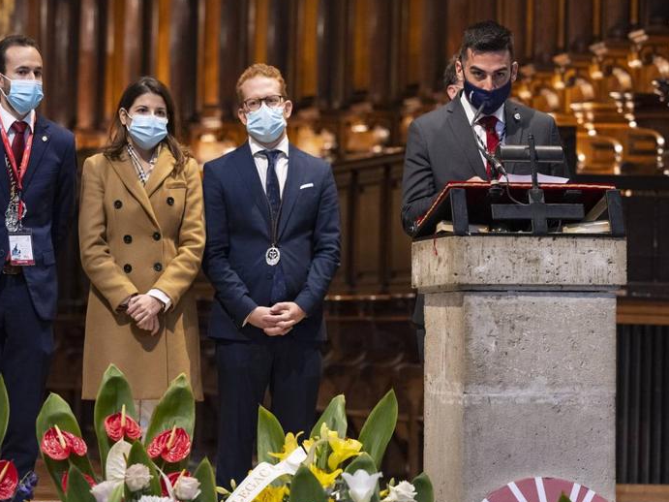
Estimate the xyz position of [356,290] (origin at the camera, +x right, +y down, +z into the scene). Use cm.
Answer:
(13, 23, 2086)

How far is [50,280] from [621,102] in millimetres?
6479

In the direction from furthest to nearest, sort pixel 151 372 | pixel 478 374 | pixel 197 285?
pixel 197 285 → pixel 151 372 → pixel 478 374

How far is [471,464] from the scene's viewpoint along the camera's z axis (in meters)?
8.17

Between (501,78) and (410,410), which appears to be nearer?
(501,78)

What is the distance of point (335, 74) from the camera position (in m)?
24.4

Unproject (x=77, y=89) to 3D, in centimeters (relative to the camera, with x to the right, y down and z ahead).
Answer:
(-211, -132, 2891)

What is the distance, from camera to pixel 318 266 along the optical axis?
415 inches

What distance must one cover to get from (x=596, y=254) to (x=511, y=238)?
0.23m

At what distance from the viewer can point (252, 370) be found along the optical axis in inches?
408

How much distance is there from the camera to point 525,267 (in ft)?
27.1

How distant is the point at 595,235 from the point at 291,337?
226cm

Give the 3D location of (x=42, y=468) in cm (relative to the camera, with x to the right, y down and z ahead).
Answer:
(-113, 84, 1361)

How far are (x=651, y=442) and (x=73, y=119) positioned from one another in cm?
1402

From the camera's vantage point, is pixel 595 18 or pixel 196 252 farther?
pixel 595 18

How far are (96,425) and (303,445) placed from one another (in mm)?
498

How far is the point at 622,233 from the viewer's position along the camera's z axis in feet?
27.5

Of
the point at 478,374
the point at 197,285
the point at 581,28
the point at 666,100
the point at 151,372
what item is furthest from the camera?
the point at 197,285

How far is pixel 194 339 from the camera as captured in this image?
10.8 m

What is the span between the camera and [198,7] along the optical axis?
89.8 ft

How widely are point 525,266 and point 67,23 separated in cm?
2125

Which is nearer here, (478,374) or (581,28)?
(478,374)

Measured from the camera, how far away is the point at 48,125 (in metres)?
10.9
